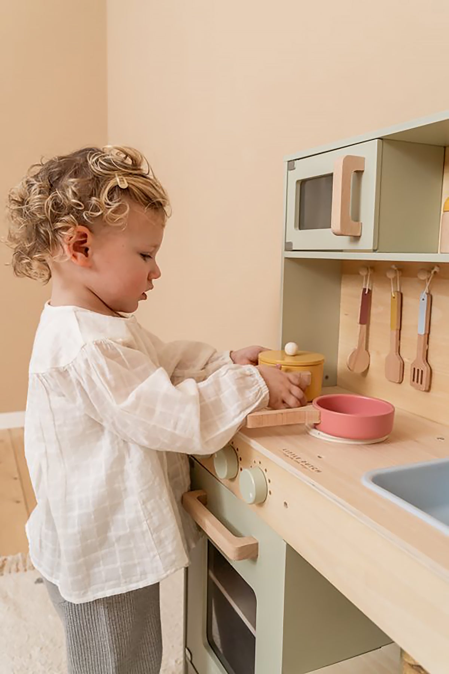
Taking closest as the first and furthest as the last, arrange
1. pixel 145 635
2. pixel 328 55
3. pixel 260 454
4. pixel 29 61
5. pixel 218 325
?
pixel 260 454 → pixel 145 635 → pixel 328 55 → pixel 218 325 → pixel 29 61

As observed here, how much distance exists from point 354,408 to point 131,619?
19.8 inches

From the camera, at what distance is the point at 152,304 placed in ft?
8.09

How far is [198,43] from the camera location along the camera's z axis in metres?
1.85

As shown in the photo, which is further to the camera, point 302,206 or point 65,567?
point 302,206

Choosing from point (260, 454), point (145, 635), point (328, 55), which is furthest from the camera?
point (328, 55)

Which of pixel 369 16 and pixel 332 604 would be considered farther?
pixel 369 16

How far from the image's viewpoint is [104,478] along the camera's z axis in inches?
35.3

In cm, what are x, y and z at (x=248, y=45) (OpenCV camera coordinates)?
(6, -76, 156)

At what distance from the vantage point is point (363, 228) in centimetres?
94

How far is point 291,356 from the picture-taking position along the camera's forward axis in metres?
1.04

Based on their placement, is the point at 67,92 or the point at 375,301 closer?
the point at 375,301

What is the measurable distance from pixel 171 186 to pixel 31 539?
1449 millimetres

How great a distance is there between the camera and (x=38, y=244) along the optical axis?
0.96 metres

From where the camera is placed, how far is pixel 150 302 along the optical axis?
2.49 meters

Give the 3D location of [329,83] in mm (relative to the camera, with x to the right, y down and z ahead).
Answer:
(227, -546, 1281)

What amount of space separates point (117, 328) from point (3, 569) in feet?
3.72

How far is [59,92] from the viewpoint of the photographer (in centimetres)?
265

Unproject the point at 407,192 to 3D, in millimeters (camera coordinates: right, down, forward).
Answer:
(291, -229, 948)

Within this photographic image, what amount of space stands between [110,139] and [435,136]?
213 cm

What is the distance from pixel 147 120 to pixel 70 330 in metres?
1.65

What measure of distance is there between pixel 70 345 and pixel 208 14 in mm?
1332

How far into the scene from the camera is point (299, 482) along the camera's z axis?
2.41 ft
